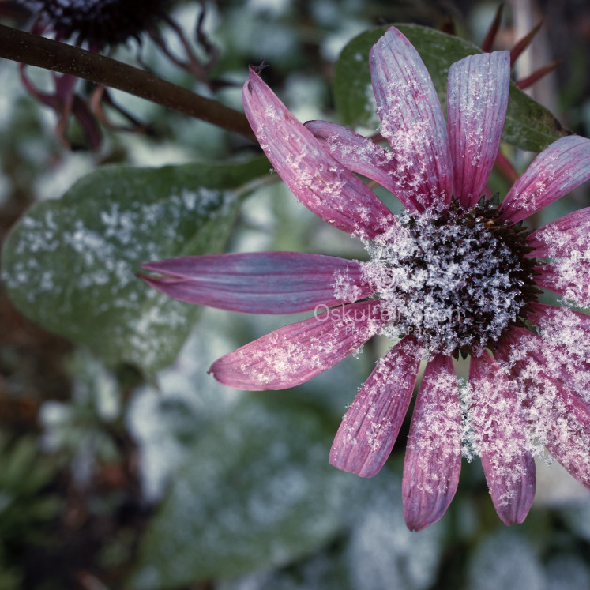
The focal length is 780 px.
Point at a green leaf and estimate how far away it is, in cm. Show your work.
Location: (110, 251)
Edge pixels: (31, 317), (261, 159)
Size in pixels = √((261 - 31)² + (317 - 159)²) = 279 px
Physical size ≈ 5.9 cm
Depth = focal length · physical size / size in pixels = 780 · 5.9 / 279 = 16.5 cm
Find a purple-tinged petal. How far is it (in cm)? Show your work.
Location: (261, 280)
Edge pixels: (140, 277), (372, 287)
Size in pixels = √((372 - 140)² + (287 - 277)²) = 232 px
Physical size ≈ 3.8 cm
Depth = focal length · physical size / size in pixels = 780 · 3.8 / 232 = 12.8 cm
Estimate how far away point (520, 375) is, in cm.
13.9
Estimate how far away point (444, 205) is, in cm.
14.4
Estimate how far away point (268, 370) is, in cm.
12.9
